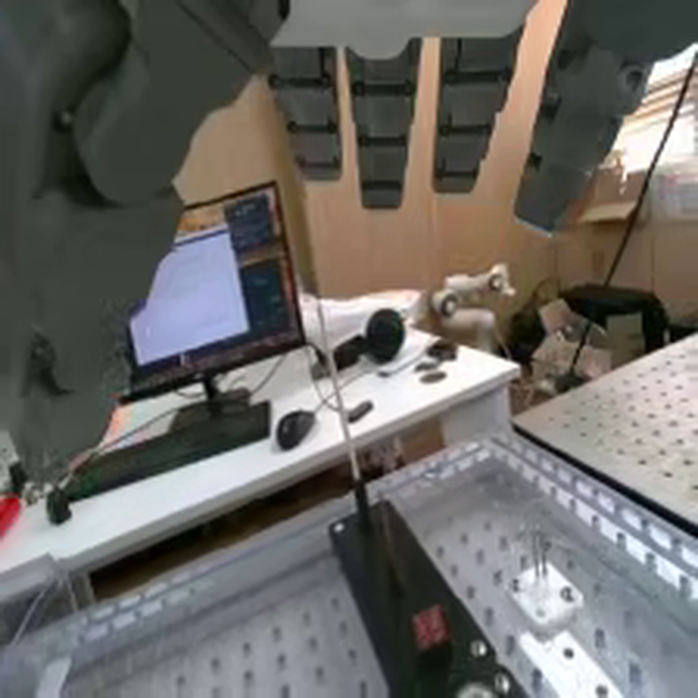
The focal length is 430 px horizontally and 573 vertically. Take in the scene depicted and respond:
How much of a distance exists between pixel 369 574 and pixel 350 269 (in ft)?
7.642

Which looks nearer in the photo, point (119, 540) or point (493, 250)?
point (119, 540)

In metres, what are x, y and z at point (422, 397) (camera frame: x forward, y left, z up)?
(0.862, -0.138, -0.076)

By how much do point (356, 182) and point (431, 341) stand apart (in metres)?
1.635

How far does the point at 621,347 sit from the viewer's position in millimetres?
2451

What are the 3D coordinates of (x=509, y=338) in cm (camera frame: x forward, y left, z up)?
(313.8, -114.8, 5.3)

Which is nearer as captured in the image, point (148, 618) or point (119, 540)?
point (148, 618)

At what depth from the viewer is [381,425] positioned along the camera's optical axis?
799 mm

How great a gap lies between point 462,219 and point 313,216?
1036 mm

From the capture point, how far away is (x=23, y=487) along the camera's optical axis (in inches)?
35.79

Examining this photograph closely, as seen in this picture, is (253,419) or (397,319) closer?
(253,419)

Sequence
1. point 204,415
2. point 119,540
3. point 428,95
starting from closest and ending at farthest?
point 119,540
point 204,415
point 428,95

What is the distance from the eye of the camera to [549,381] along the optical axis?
91.98 inches

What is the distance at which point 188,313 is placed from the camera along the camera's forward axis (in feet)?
3.394

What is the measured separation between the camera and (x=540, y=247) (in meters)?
3.119

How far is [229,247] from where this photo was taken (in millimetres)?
1046

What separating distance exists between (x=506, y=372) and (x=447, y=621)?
630mm

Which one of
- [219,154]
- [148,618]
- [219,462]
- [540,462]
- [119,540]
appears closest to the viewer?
[148,618]

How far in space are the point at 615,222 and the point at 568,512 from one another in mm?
2877

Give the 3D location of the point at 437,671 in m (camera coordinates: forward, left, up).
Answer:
(0.270, -0.054, -0.156)

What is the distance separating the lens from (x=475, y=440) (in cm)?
52.4

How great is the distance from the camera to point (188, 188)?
2423 millimetres

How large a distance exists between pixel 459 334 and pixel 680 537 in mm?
2670
